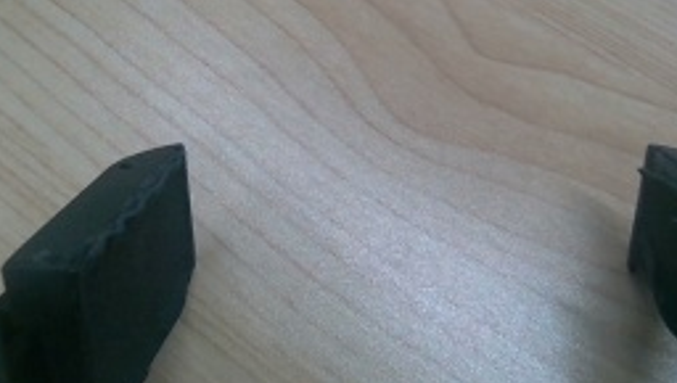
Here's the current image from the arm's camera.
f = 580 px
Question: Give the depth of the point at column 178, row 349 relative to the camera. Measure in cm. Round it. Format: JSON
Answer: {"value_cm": 10}

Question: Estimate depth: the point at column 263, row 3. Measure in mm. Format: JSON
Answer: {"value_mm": 129}

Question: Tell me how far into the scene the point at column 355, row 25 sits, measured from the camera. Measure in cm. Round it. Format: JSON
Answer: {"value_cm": 13}

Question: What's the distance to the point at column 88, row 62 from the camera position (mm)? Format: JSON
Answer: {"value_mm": 124}

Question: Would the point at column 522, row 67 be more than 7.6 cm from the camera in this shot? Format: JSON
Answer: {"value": true}

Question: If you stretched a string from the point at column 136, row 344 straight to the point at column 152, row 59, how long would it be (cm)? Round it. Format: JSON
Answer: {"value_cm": 7}

